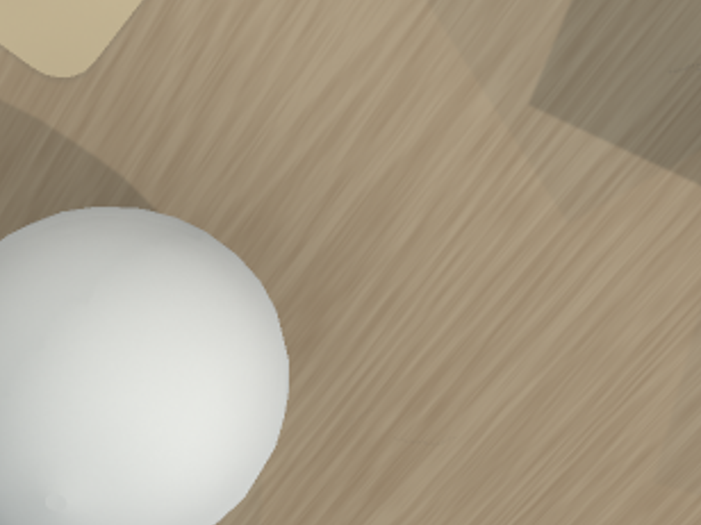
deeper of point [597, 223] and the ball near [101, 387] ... Point [597, 223]
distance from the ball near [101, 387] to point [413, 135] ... 81mm
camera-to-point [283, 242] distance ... 221mm
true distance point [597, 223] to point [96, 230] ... 103mm
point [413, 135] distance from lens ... 208mm
